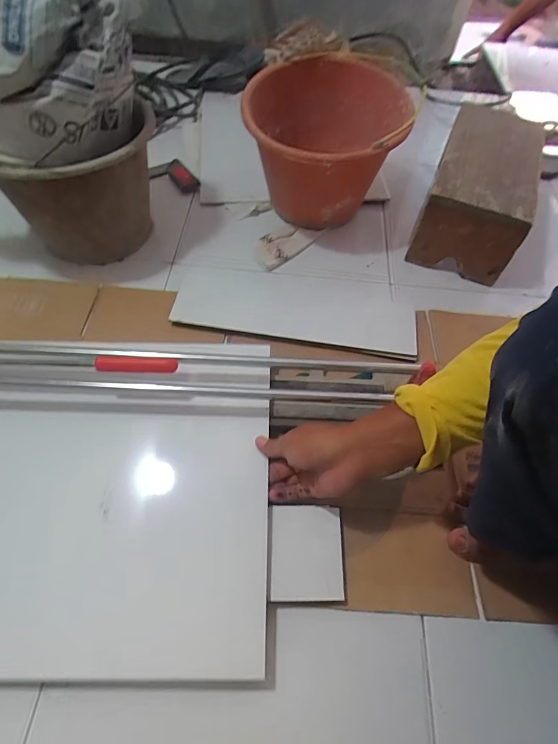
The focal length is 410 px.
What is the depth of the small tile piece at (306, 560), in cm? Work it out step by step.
Endpoints: (306, 505), (306, 603)
Actual span ~ 11.6 cm
Span in pixels = 603 - 505 = 98 px
Distance from the camera = focal length * actual span / span in pixels = 410 * 11.6 / 98 = 48.5 cm
